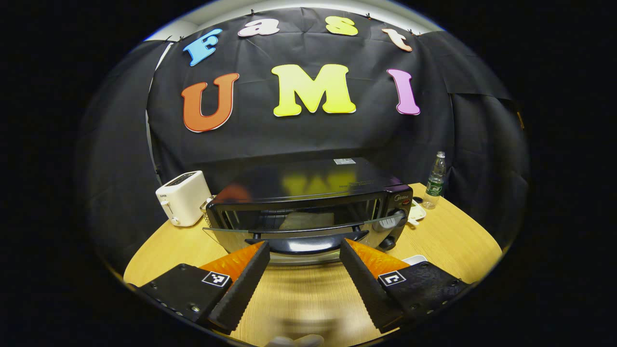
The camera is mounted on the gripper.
Query: farther from camera: the black electric oven at 308,185 than the white toaster at 182,197?
Result: No.
Query: Estimate how far the black electric oven at 308,185 lies from the spot at 303,145 in the physical scene. Measure in mm.
Result: 364
Query: Can you tell how far the spot at 368,100 is from the camera? Measure in mm.
Result: 535
